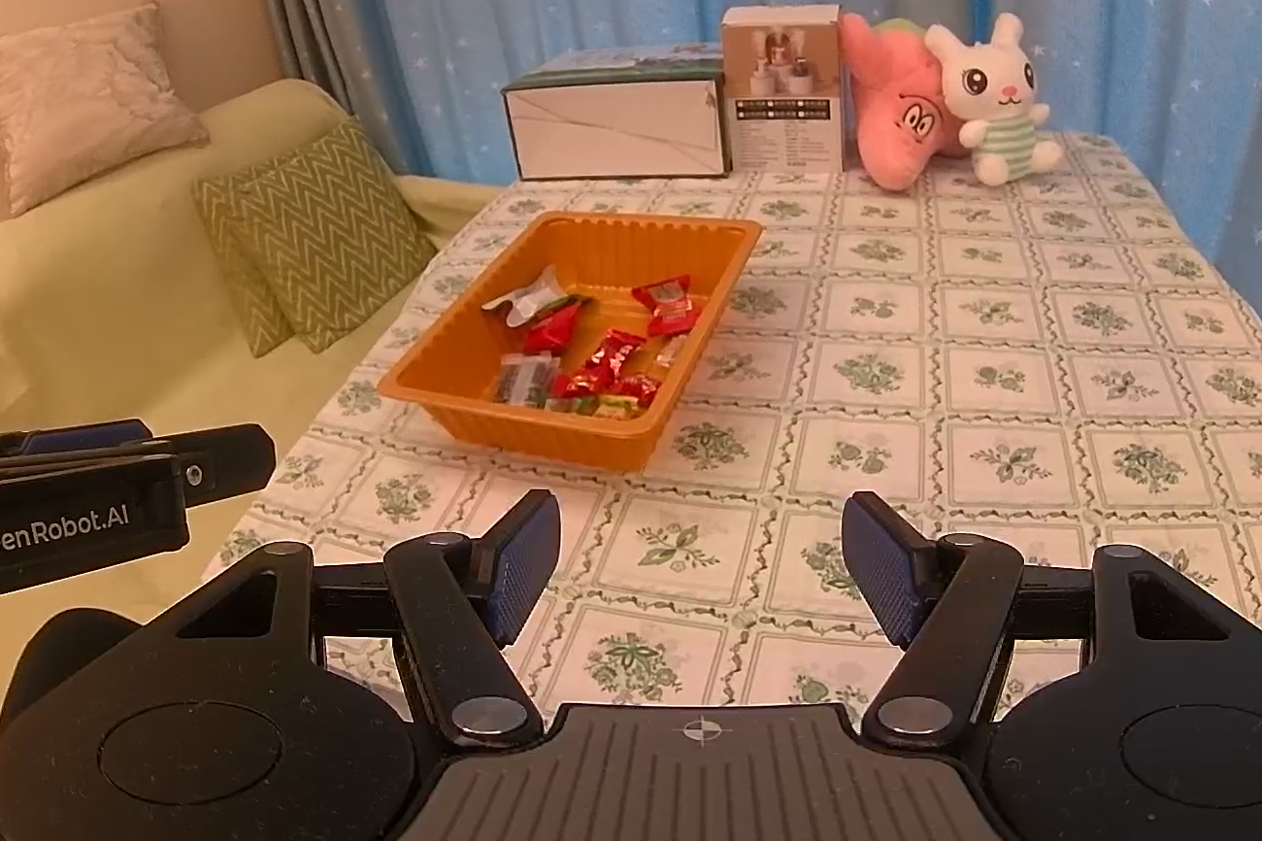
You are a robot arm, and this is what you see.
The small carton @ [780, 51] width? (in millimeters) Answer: About 138 mm.
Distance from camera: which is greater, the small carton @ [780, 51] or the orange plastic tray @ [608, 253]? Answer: The small carton.
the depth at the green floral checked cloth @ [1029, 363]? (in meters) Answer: About 0.52 m.
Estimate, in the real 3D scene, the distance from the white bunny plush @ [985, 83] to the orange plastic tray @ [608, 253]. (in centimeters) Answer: About 45 cm.
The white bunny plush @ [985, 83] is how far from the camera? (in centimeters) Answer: About 72 cm.
